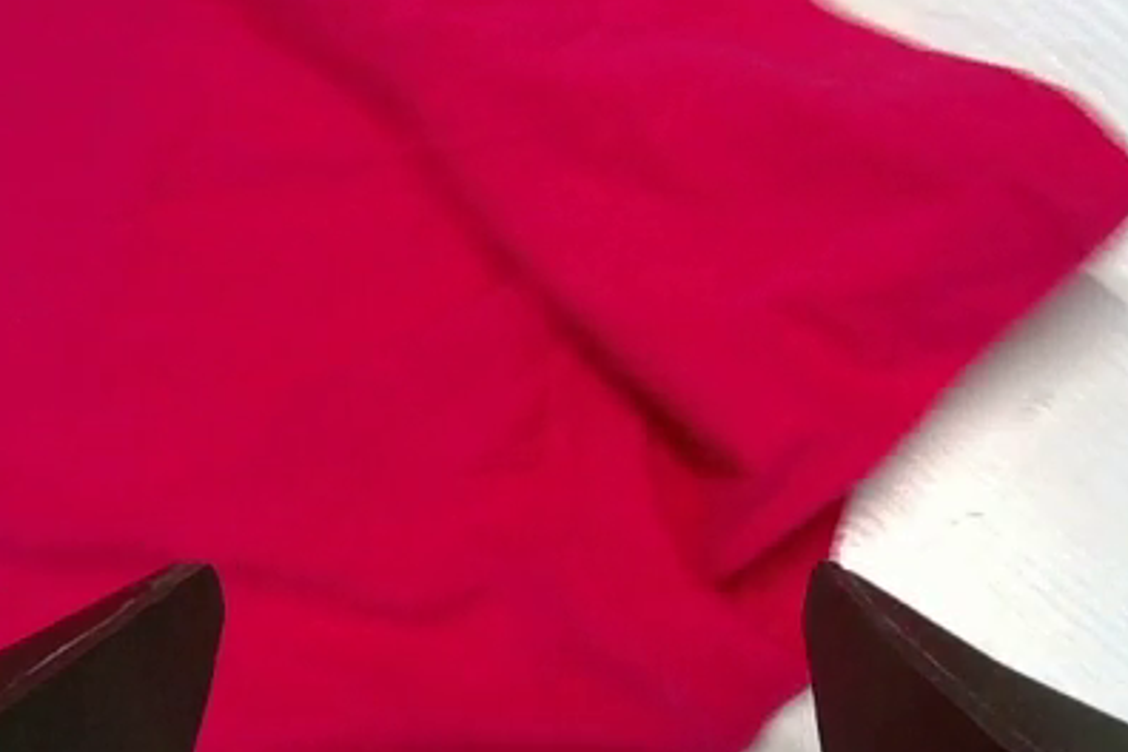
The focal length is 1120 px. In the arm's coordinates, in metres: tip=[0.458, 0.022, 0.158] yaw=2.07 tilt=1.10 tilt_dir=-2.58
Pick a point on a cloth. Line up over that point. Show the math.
Cloth: pixel (311, 183)
Going straight down, the gripper lands at: (605, 650)
Offset right in the image ≈ -0.083 m
Offset up in the image ≈ 0.132 m
Image right, in the arm's axes = (cos(yaw), sin(yaw)) = (cos(2.07), sin(2.07)) = (-0.479, 0.878)
Image up, in the arm's axes = (-sin(yaw), cos(yaw)) = (-0.878, -0.479)
Move = offset right × image right + offset up × image up = -0.083 × (-0.479, 0.878) + 0.132 × (-0.878, -0.479) = (-0.076, -0.136) m
Goal = tip + move = (0.458, 0.022) + (-0.076, -0.136) = (0.382, -0.114) m
Distance to move = √((-0.076)² + (-0.136)²) = 0.156 m
Lined up before the move (within 0.02 m)? 0.156 ≥ 0.02, so no
